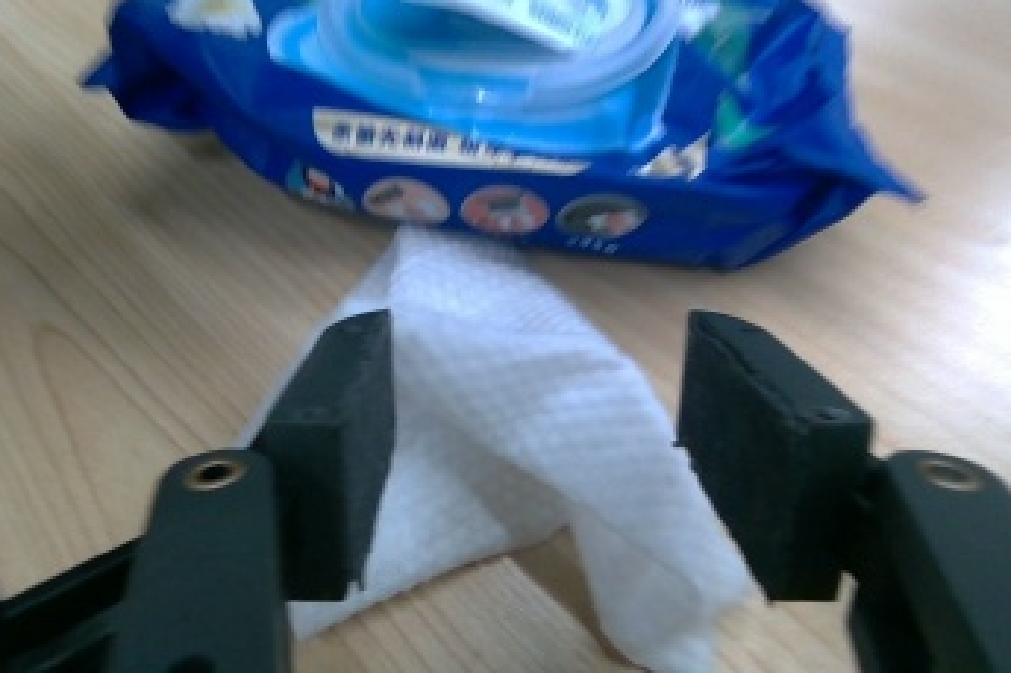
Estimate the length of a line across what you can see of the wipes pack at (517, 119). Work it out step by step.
Real span: about 19.3 cm
Endpoints: (136, 119), (850, 119)
Span in pixels = 850 - 136 = 714 px
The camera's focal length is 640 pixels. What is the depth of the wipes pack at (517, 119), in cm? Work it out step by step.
Distance = focal length * real span / span in pixels = 640 * 19.3 / 714 = 17.3 cm
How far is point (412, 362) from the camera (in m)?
0.122
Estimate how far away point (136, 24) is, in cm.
15.5
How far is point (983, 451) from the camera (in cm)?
14.7
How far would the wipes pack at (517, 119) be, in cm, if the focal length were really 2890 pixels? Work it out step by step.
Distance = focal length * real span / span in pixels = 2890 * 19.3 / 714 = 78.1 cm
